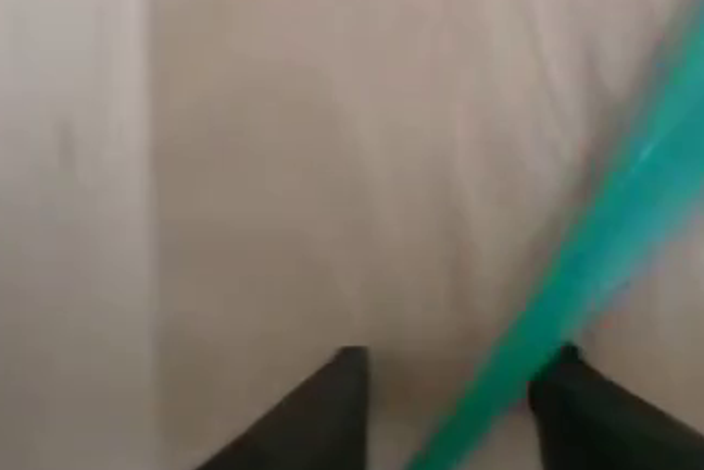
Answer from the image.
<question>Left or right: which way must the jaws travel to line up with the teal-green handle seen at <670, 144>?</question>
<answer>Right.</answer>
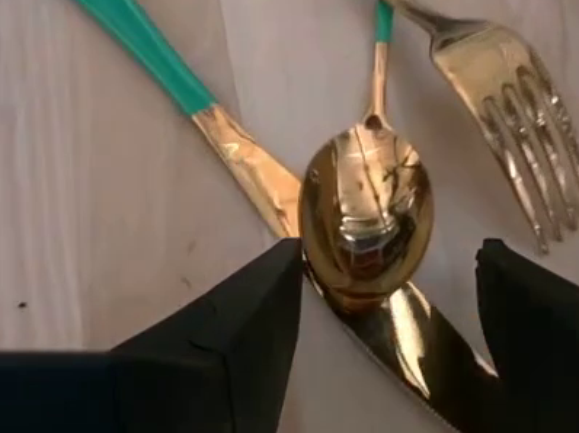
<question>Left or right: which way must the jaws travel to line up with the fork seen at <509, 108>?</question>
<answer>Right.</answer>
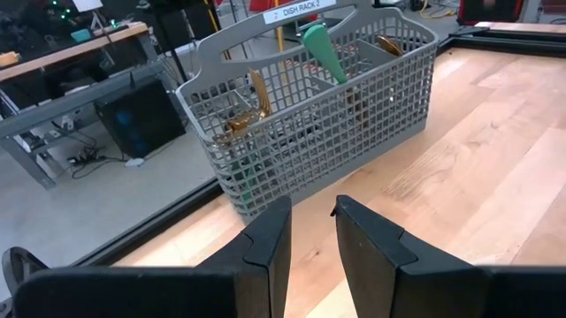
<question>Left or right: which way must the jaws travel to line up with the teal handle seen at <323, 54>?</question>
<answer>Right.</answer>
